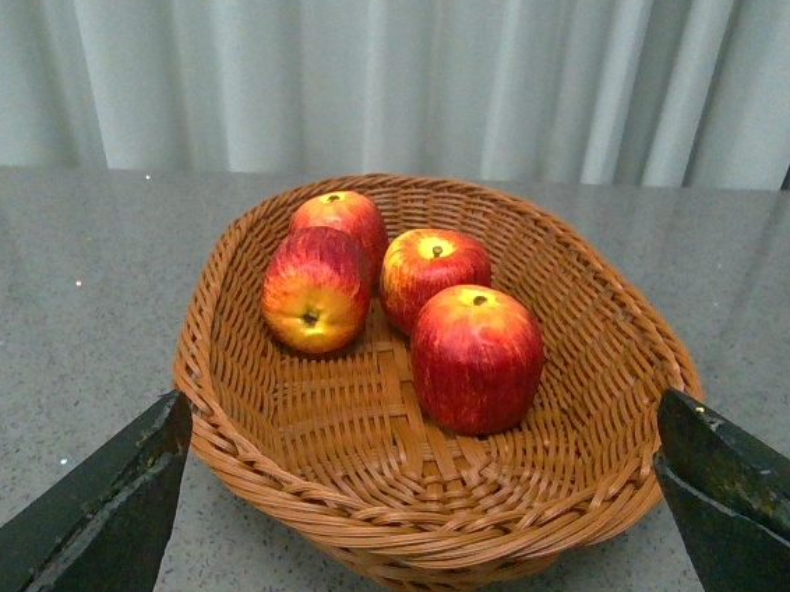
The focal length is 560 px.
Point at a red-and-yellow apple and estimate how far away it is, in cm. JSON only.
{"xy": [479, 358], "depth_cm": 25.8}
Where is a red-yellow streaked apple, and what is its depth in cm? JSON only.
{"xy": [426, 260], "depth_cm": 33.2}
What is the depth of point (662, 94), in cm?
63.3
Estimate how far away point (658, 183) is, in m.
0.665
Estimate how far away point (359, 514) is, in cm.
17.8
